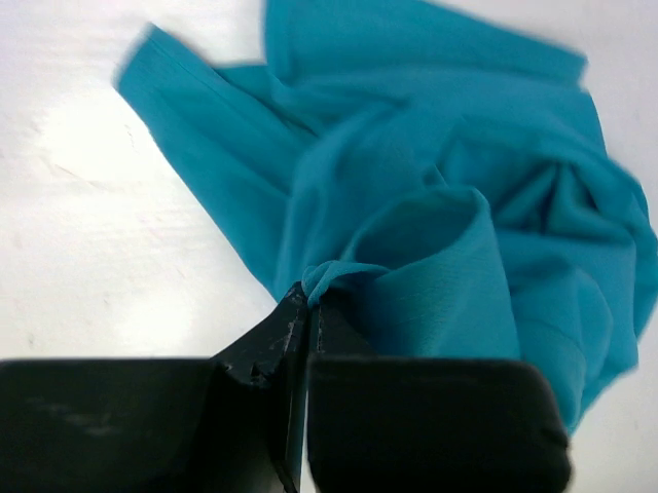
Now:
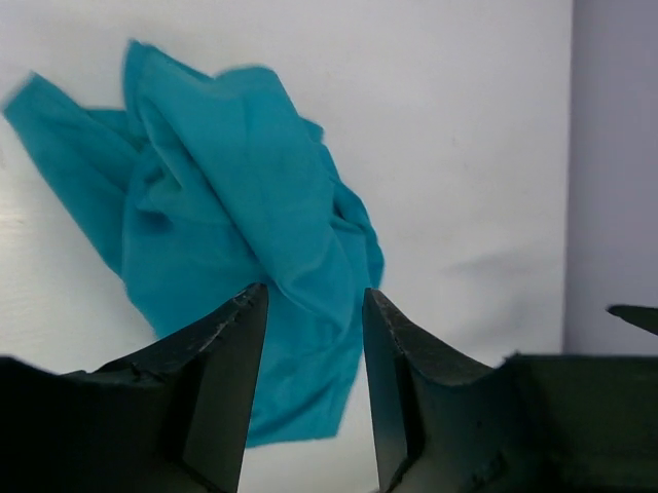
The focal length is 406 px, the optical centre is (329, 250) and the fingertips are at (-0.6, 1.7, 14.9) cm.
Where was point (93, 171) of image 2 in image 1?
[232, 160]
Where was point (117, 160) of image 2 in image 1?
[262, 142]
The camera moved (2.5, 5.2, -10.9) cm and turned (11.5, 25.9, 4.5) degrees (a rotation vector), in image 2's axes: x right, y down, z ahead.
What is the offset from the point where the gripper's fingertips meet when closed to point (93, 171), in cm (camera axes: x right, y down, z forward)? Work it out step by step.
In image 1: (232, 160)
Lens distortion: small
Without the rotation = (232, 160) rotated by (-11.5, -25.9, -4.5) degrees = (-4, 250)
Parallax in x = -4 - 93 = -97 px
Pixels from centre = -4 - 329 = -333 px
Depth = (focal length · move right - pixels from centre · move ahead) / parallax = (406 · 2.5 - (-333) · (-10.9)) / (-97) = (1015 - 3629.7) / (-97) = -2614.7 / (-97) = 27.0 cm
Right of the camera ≈ -16.0 cm
Down from the camera ≈ -5.3 cm
Offset = (right, down, depth) - fingertips = (-16.0, -5.3, 27.0) - (-0.6, 1.7, 14.9) = (-15.4, -7.0, 12.1) cm
Between the fingers? no
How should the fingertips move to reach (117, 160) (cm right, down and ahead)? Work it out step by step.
In image 1: (262, 142)
Lens distortion: small
Without the rotation = (262, 142) rotated by (-11.5, -25.9, -4.5) degrees = (41, 229)
Parallax in x = 41 - 117 = -76 px
Pixels from centre = 41 - 329 = -288 px
Depth = (focal length · move right - pixels from centre · move ahead) / parallax = (406 · 2.5 - (-288) · (-10.9)) / (-76) = (1015 - 3139.2) / (-76) = -2124.2 / (-76) = 27.9 cm
Right of the camera = (x - centre x) · depth / focal length = (117 - 329) · 27.9 / 406 = -14.6 cm
Down from the camera = (y - centre y) · depth / focal length = (160 - 250) · 27.9 / 406 = -6.2 cm
Offset = (right, down, depth) - fingertips = (-14.6, -6.2, 27.9) - (-0.6, 1.7, 14.9) = (-14.0, -7.9, 13.0) cm
Between the fingers? no
